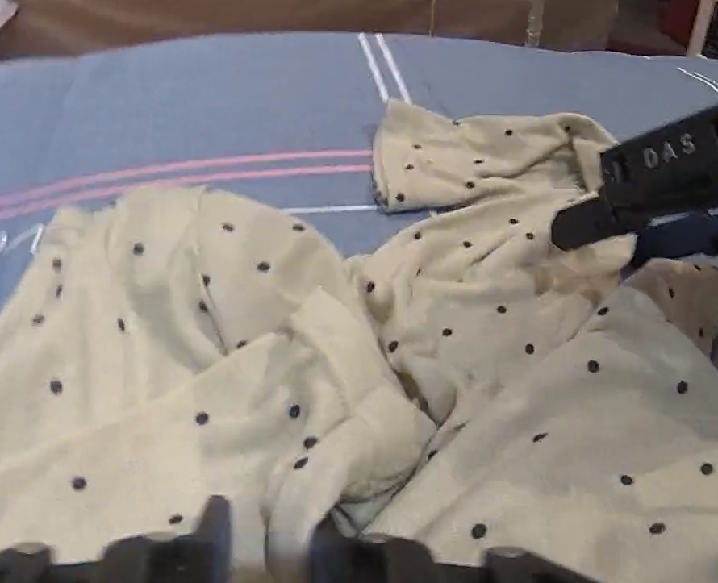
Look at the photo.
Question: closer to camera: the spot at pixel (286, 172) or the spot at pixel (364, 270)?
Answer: the spot at pixel (364, 270)

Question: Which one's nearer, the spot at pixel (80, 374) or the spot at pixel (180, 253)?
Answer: the spot at pixel (80, 374)

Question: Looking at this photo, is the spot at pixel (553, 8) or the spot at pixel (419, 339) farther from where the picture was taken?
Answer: the spot at pixel (553, 8)

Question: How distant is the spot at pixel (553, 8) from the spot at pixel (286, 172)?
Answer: 100.9 cm

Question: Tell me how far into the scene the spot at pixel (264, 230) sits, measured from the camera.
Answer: 22.3 cm

